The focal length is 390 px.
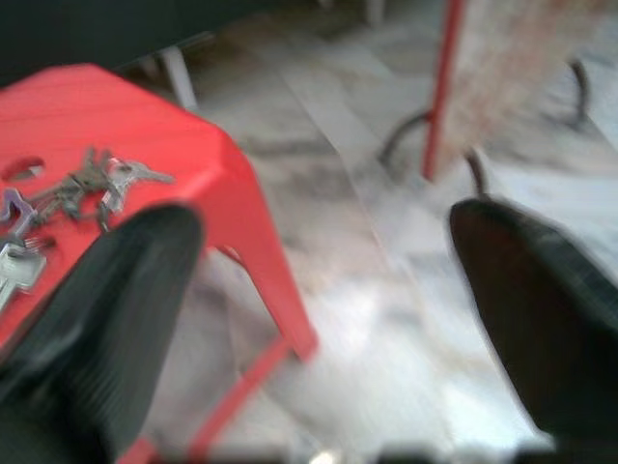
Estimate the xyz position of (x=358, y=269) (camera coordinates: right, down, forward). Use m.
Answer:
(0.099, 0.079, 0.754)

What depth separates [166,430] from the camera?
0.583 metres

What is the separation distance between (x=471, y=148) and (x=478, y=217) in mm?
570

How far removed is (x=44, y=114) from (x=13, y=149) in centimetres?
4.8

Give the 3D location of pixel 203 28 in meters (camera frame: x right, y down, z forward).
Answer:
(-0.239, -0.457, 0.877)

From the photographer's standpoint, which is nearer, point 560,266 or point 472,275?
point 560,266

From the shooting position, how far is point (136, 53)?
830 millimetres

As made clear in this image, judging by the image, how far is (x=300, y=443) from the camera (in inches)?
22.30

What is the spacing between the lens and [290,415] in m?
0.591

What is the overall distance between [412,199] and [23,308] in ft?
2.482

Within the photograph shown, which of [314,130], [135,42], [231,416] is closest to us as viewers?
[231,416]

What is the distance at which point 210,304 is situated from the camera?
2.327ft

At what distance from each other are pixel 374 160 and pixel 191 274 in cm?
87.7

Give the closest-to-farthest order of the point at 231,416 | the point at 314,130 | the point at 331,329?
the point at 231,416, the point at 331,329, the point at 314,130

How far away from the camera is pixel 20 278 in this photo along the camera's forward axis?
0.737 ft

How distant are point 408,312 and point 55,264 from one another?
581 mm

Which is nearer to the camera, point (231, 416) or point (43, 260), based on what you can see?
point (43, 260)

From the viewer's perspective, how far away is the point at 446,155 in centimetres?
54.0

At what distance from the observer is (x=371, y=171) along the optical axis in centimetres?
90.8

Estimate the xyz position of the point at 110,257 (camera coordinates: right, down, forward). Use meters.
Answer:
(-0.034, 0.005, 0.066)

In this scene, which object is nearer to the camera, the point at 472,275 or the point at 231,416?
the point at 472,275

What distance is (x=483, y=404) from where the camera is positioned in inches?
23.21

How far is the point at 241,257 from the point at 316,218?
47.5cm
